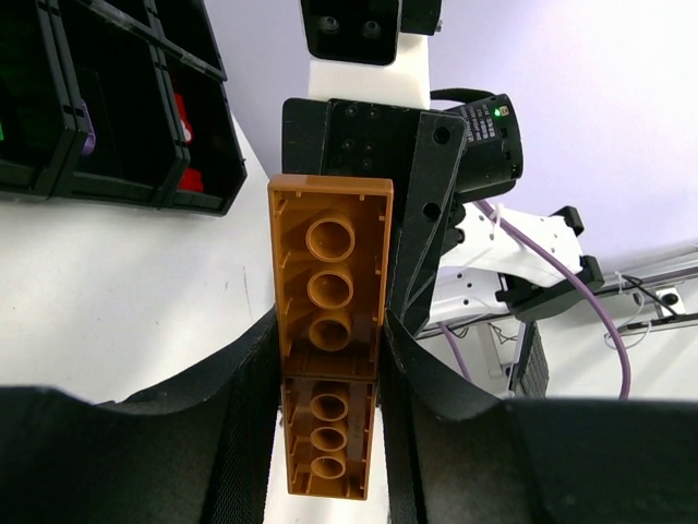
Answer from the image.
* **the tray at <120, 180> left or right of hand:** left
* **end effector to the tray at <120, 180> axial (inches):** 9.5
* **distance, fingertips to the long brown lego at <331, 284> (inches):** 1.0
